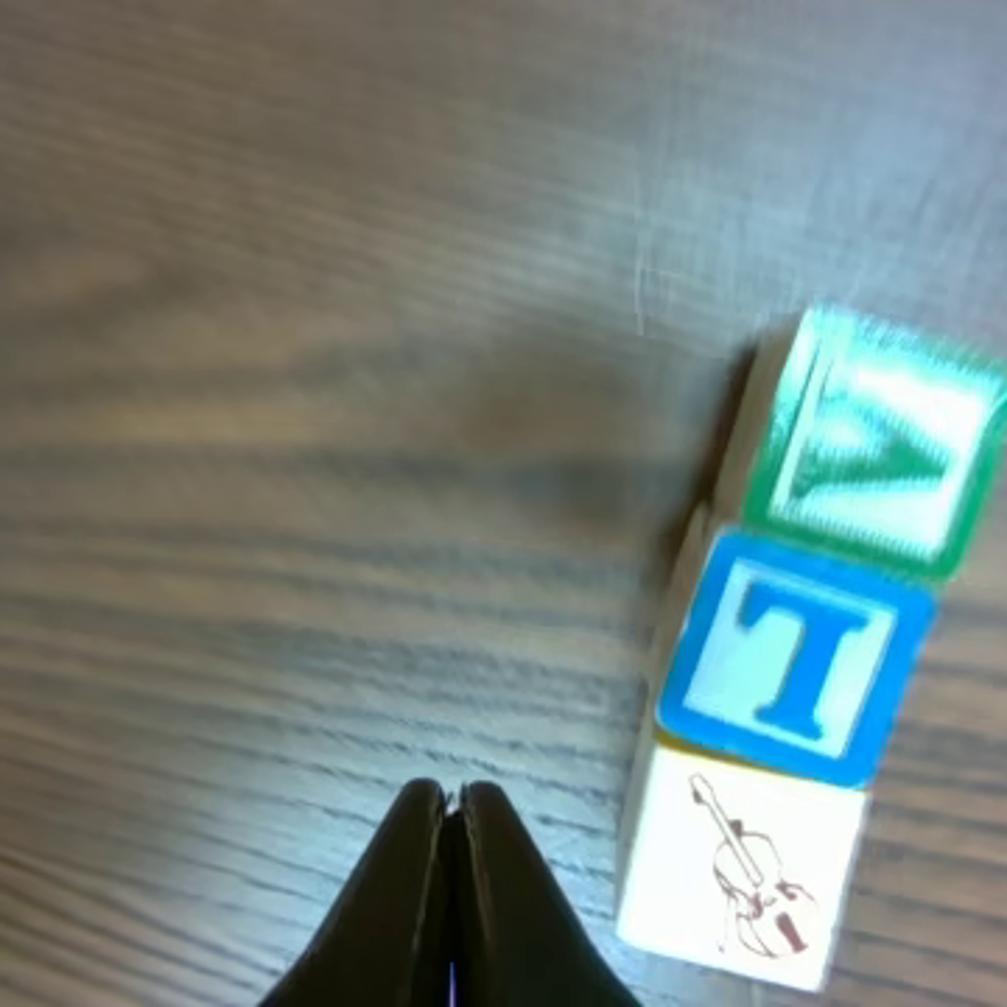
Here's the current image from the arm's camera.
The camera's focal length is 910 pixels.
Q: If rows were numbered upward starting from the bottom edge, which of the blue block seen at (806, 627) or the green block seen at (862, 460) would be in a lower-numbered row?
A: The blue block
Q: Suppose the image is rotated 180 degrees. Which of the green block seen at (862, 460) or the blue block seen at (806, 627) would end up nearer the top edge?
A: The blue block
Q: If you ran np.flipud on the photo, which side would the green block seen at (862, 460) appear on, right or left?
A: Right
